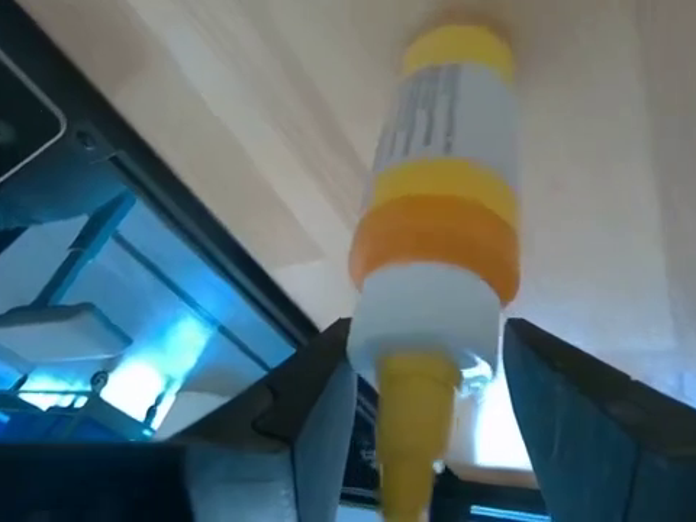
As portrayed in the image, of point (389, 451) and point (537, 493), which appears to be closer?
point (389, 451)

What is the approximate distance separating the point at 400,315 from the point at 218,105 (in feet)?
0.431

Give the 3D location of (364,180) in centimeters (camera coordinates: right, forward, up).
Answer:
(0.7, 18.5, 3.1)

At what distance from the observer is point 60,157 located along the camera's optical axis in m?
0.196

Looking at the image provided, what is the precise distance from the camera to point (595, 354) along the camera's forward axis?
0.223 m

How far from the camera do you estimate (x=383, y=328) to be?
0.083 m

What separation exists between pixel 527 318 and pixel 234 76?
16.3 centimetres

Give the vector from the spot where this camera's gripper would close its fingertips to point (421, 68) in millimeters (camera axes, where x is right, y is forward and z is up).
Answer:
(0, 14, 69)

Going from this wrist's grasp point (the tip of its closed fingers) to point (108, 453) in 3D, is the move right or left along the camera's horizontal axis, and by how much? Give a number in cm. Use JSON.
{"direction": "left", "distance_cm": 3.7}

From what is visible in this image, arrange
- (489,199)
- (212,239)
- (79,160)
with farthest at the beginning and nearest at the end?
(212,239) → (79,160) → (489,199)

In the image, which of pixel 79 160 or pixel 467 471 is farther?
pixel 467 471

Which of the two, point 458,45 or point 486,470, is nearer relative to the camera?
point 458,45

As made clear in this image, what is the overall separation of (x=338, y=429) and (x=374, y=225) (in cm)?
4.1

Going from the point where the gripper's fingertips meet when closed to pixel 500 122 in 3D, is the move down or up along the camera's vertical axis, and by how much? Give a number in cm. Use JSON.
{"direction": "up", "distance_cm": 5.2}

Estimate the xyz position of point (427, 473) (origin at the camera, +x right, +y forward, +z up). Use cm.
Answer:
(1.3, 7.4, -3.4)

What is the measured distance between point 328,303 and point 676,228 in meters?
0.172

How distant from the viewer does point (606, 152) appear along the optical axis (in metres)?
0.141

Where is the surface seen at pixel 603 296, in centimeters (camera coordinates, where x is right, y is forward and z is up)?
(10.9, 19.1, -1.5)

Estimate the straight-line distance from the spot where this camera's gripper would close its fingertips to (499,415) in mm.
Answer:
229

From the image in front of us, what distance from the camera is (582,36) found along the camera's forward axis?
0.119 meters

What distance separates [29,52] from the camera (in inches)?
7.10

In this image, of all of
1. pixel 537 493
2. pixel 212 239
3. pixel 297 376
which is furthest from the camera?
pixel 537 493

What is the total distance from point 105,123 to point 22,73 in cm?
3.1

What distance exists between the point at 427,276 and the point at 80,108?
0.563ft

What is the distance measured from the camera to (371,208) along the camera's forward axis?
0.103 m

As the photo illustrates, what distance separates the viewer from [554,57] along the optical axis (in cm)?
12.5

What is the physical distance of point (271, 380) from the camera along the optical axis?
7.4cm
